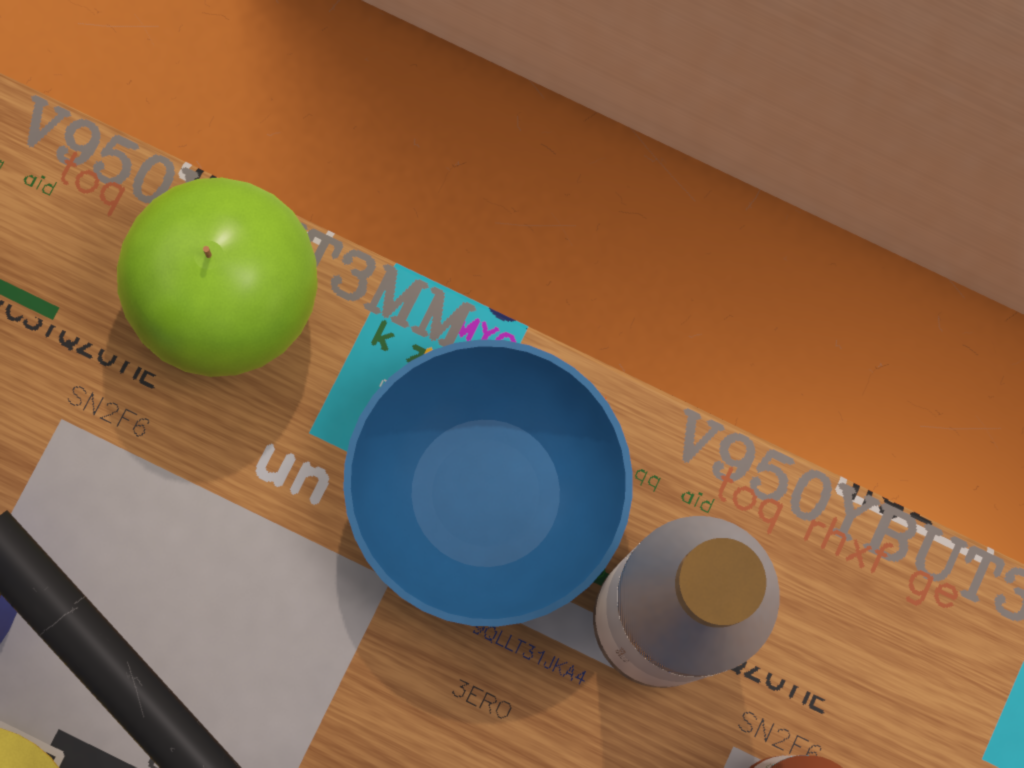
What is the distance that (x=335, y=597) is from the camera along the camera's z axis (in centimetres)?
88.6

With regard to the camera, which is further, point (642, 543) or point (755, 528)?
point (755, 528)

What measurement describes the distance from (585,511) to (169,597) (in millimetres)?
182

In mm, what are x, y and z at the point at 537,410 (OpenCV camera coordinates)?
(11, 11, 892)

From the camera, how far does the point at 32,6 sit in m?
1.63

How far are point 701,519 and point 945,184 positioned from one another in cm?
74.5

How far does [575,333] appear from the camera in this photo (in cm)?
160.4

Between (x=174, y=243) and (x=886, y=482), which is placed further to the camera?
(x=886, y=482)

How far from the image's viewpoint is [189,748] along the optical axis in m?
0.75

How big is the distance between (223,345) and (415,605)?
0.13m

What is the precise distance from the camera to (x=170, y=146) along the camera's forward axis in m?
1.62

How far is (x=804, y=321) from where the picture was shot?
161.3 centimetres

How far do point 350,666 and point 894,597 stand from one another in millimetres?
238

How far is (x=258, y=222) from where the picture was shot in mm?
842

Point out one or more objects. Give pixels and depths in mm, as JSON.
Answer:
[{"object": "bowl", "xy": [488, 482], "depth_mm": 894}]

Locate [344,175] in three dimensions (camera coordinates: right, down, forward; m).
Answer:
(-0.132, -0.164, 1.619)

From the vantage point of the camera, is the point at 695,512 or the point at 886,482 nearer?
the point at 695,512

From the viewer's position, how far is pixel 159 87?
162.5cm
